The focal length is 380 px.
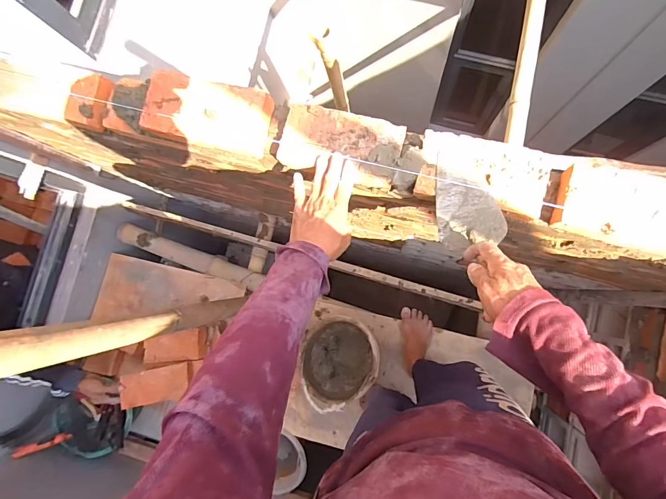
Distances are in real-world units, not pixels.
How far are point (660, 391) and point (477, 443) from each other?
716 millimetres

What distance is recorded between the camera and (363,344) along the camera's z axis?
3.766ft

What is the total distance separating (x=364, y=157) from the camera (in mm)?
575

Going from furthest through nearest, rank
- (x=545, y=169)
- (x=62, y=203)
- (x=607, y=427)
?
(x=62, y=203), (x=545, y=169), (x=607, y=427)

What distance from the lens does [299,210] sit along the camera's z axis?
0.539 metres

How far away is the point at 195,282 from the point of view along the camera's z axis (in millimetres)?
1447

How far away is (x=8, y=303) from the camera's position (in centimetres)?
123.1

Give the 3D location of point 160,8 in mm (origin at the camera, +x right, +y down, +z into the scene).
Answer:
(-674, -959, 1560)

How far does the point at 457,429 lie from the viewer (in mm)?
394

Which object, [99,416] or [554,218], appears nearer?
[554,218]

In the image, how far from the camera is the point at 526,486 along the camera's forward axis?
289mm

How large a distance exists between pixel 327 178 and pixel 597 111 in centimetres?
211.8

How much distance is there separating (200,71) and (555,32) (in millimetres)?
1702

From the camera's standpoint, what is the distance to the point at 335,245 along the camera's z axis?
1.688 ft

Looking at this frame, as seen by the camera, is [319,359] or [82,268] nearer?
[319,359]

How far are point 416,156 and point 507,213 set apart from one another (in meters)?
0.160

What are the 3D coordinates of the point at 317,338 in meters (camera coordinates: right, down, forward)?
(-0.042, 0.280, 1.196)

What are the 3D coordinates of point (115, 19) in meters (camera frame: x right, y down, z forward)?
(-0.741, -0.794, 1.370)

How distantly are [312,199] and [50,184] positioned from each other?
1167mm

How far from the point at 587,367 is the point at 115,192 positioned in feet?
5.140

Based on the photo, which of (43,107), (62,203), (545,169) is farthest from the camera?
(62,203)

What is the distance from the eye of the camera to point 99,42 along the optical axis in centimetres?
132.5

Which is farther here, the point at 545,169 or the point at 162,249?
the point at 162,249
